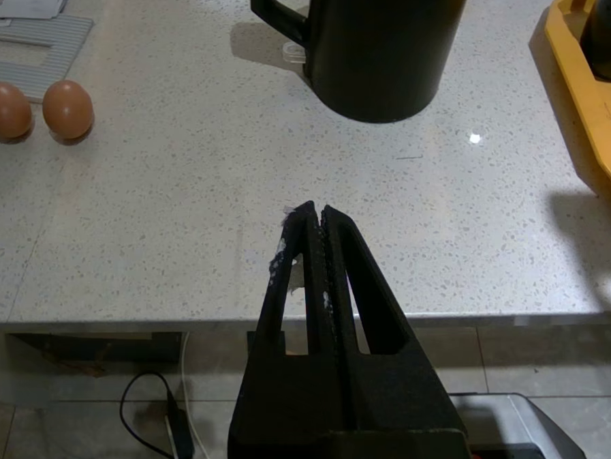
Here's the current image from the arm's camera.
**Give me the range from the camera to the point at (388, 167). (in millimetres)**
414

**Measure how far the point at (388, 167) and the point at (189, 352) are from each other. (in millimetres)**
910

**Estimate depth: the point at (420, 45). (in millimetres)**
365

